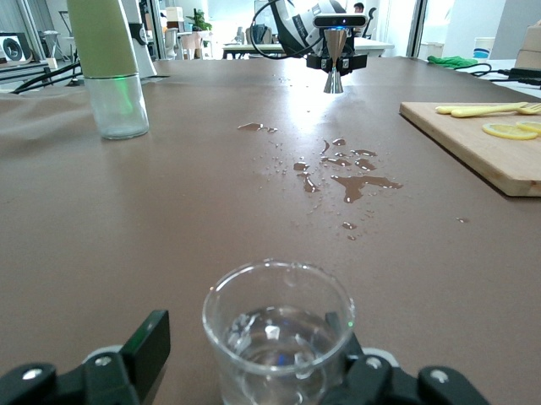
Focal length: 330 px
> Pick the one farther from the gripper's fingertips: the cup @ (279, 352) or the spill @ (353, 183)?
The spill.
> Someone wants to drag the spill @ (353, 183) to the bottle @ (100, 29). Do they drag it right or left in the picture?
Left.
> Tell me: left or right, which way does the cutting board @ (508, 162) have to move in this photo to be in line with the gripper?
Left.
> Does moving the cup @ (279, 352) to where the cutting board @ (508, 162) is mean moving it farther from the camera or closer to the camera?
Farther.
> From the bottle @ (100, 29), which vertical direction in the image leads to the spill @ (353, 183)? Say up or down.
Down.
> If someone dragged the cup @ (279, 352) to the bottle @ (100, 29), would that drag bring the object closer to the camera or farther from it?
Farther.
